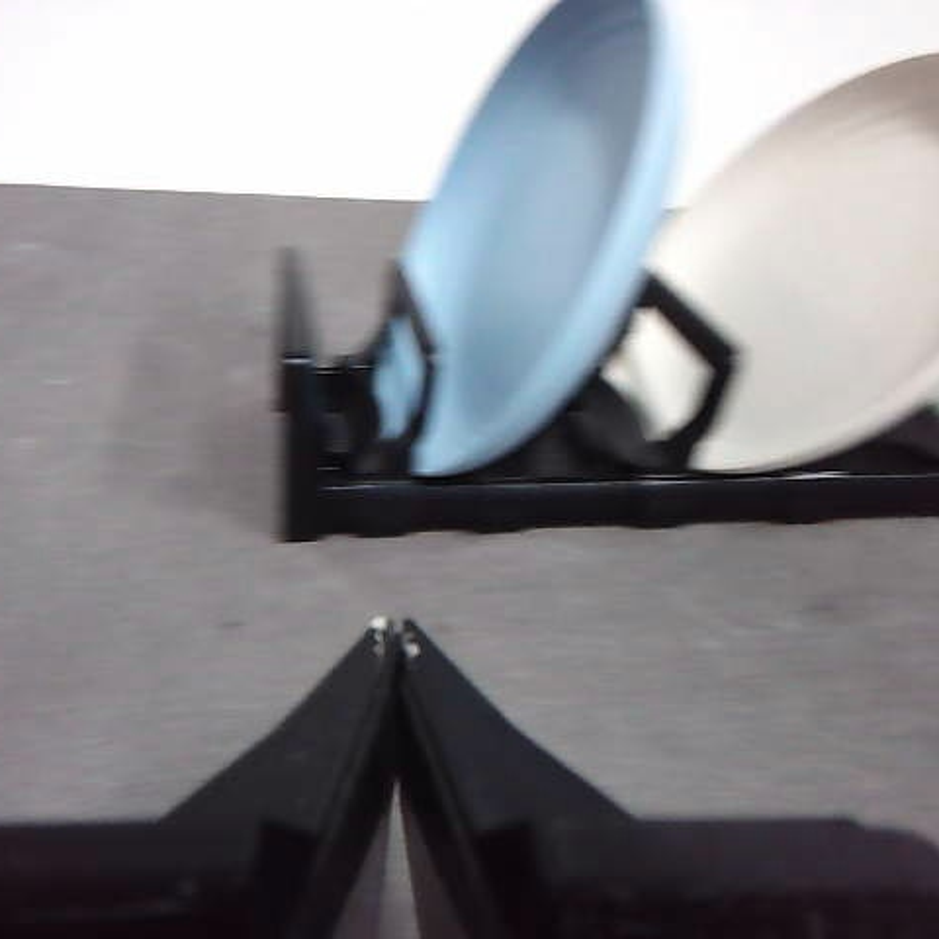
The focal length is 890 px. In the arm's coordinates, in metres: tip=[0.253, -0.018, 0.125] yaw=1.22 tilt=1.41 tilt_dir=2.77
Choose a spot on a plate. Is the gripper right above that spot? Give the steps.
Plate: at (525, 249)
Going straight down, the gripper lands: below the image
Error right in the image ≈ 0.058 m
Error up in the image ≈ 0.270 m
Image right, in the arm's axes = (cos(yaw), sin(yaw)) = (cos(1.22), sin(1.22)) = (0.344, 0.939)
Image up, in the arm's axes = (-sin(yaw), cos(yaw)) = (-0.939, 0.344)
Move = error right · image right + error up · image up = 0.058 · (0.344, 0.939) + 0.270 · (-0.939, 0.344) = (-0.234, 0.147) m
New position = tip + move = (0.253, -0.018) + (-0.234, 0.147) = (0.019, 0.129) m
Length of the move = √((-0.234)² + 0.147²) = 0.276 m
Lined up (within 0.02 m)? 0.276 ≥ 0.02, so no
